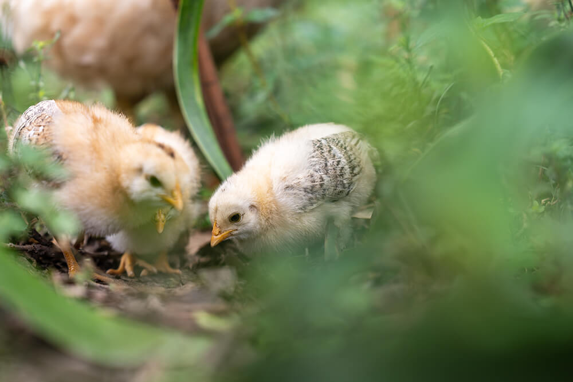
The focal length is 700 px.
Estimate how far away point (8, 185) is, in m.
0.321
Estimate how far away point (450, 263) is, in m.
0.251
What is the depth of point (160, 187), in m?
0.323
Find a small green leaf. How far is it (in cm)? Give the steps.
Position in the image: (246, 17)
Opposite edges: (205, 34), (277, 10)
Apparent size = sqrt((277 - 205)^2 + (34 - 10)^2) = 76 px
Real size: about 5.0 cm
Distance from the camera = focal length * real size / apparent size = 700 * 5.0 / 76 = 46.1 cm
